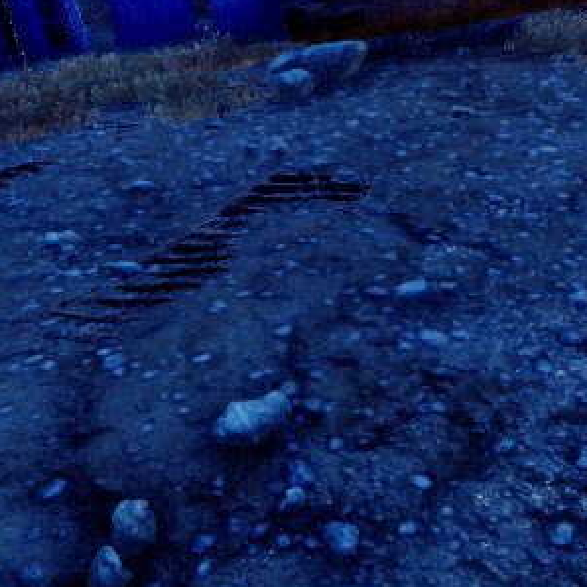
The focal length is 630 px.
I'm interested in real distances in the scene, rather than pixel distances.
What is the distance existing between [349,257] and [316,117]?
243 cm

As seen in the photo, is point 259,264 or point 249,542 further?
point 259,264

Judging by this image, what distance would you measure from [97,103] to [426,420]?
230 inches

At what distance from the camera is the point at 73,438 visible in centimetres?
212

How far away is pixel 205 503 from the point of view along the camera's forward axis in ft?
5.92

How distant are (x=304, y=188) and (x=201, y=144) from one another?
1.46m

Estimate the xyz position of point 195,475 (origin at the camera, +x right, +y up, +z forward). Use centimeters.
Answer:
(-27, -49, 189)

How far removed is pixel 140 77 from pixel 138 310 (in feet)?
15.8

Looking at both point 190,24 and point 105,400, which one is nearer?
point 105,400

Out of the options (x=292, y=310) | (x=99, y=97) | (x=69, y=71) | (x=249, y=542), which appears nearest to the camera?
(x=249, y=542)

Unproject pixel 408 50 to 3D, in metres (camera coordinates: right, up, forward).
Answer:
(1.30, 2.75, 6.70)

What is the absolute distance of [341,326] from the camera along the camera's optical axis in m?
2.38

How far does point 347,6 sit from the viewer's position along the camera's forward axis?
21.3 ft

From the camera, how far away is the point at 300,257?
2.90 m

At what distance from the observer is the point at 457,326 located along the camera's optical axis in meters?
2.27

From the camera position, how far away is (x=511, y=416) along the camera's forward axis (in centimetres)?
187

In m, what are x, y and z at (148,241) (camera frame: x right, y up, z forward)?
(-0.79, 0.31, 3.47)

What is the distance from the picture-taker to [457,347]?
2161 mm

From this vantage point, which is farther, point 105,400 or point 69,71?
point 69,71

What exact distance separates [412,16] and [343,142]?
3.15m

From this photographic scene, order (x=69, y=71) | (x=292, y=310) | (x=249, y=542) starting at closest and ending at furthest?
(x=249, y=542), (x=292, y=310), (x=69, y=71)

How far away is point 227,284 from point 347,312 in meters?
0.61

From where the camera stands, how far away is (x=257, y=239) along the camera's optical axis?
10.4 ft
